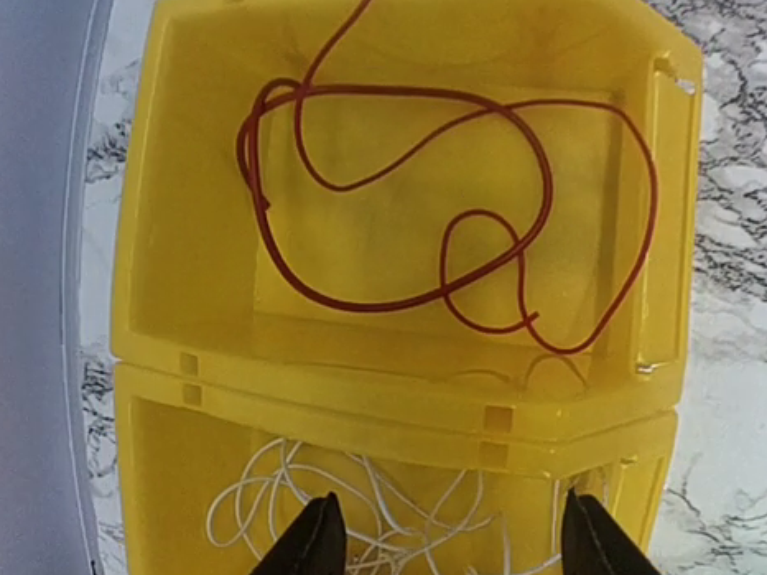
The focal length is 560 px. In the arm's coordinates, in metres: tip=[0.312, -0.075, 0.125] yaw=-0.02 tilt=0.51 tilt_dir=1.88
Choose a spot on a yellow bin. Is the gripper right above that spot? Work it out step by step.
Yellow bin: pixel (405, 397)
Spot straight below the gripper: (481, 457)
Error right in the picture ≈ -0.019 m
Error up in the picture ≈ 0.015 m
Picture right, in the arm's axes = (cos(yaw), sin(yaw)) = (cos(-0.02), sin(-0.02)) = (1.000, -0.020)
Picture up, in the arm's axes = (-sin(yaw), cos(yaw)) = (0.020, 1.000)
Move = error right × picture right + error up × picture up = -0.019 × (1.000, -0.020) + 0.015 × (0.020, 1.000) = (-0.019, 0.015) m
New position = tip + move = (0.312, -0.075) + (-0.019, 0.015) = (0.293, -0.060) m
Distance to move = √((-0.019)² + 0.015²) = 0.024 m
Lined up (within 0.02 m)? 0.024 ≥ 0.02, so no
